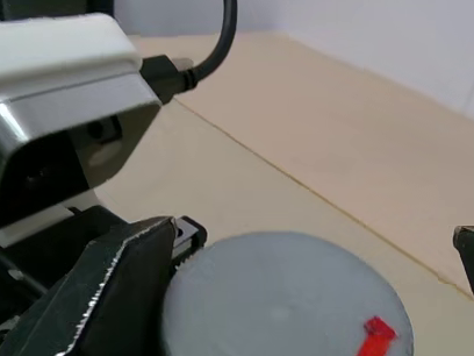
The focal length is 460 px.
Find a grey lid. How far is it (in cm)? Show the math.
Location: (267, 312)
Opposite edges: (164, 309), (412, 351)
Size in the image = sqrt((412 - 164)^2 + (351 - 309)^2) = 252 px
Physical size: about 4.4 cm
Distance = focal length * physical size / size in the image = 460 * 4.4 / 252 = 8.0 cm
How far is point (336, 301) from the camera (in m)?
0.085
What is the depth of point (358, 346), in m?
0.078
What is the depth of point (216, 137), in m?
0.456
